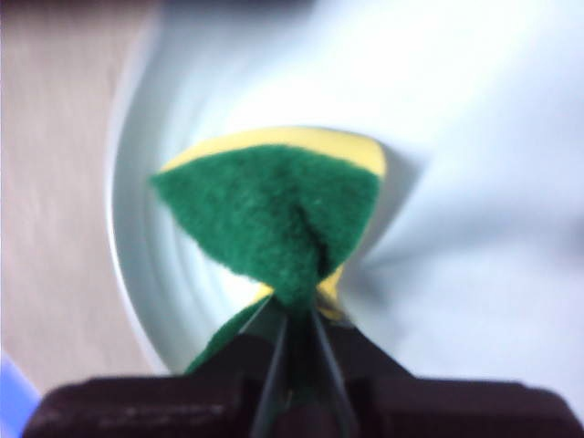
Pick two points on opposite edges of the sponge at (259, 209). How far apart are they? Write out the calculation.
Physical span ~ 6.7 cm
Edge pixels: (221, 262), (319, 129)
Span in pixels = sqrt((319 - 221)**2 + (262 - 129)**2) = 165 px
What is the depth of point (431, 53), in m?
0.164
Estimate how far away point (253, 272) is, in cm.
12.9
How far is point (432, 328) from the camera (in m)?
0.180
